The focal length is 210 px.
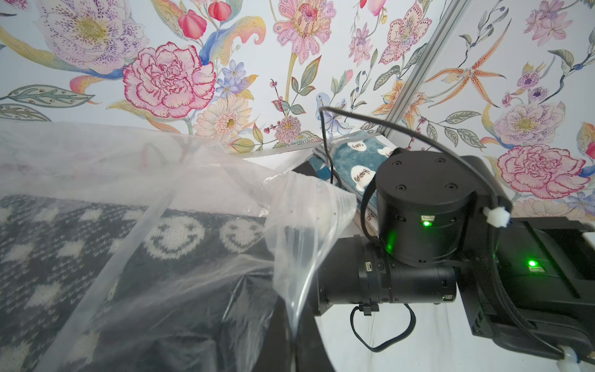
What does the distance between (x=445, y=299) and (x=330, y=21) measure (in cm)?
53.3

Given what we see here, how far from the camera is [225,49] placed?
403 mm

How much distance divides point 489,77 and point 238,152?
0.729 m

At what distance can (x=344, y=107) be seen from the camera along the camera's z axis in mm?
683

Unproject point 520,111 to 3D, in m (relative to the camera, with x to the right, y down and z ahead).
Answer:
(0.594, -0.171, 0.546)

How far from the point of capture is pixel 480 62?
0.596m

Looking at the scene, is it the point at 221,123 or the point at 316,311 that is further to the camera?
the point at 221,123

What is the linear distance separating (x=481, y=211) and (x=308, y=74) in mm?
506

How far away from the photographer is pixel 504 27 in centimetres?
54.6

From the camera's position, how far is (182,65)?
38.4 cm

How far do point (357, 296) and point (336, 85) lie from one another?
0.564 metres

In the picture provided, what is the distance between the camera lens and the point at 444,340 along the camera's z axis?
1.119 ft

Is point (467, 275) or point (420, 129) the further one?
point (420, 129)

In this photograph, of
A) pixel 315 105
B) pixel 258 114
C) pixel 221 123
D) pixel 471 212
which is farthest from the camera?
pixel 315 105

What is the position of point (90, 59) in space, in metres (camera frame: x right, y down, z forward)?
(-0.313, -0.174, 0.317)

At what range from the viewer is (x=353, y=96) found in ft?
2.206

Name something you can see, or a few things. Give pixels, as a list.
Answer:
- black knit blanket (177,238)

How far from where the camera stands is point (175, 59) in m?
0.372
